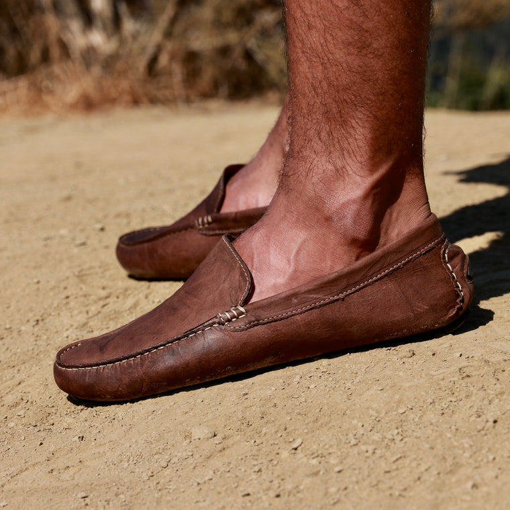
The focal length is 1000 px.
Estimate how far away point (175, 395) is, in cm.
68.4
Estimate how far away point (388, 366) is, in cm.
65.7
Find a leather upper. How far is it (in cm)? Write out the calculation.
Location: (272, 322)
Edges: (54, 372), (467, 268)
Apparent size = √((467 − 54)² + (372 − 268)²) = 426 px
Actual size ≈ 28.5 cm
Distance = focal length × actual size / apparent size = 1000 × 28.5 / 426 = 66.9 cm
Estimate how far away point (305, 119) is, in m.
0.666
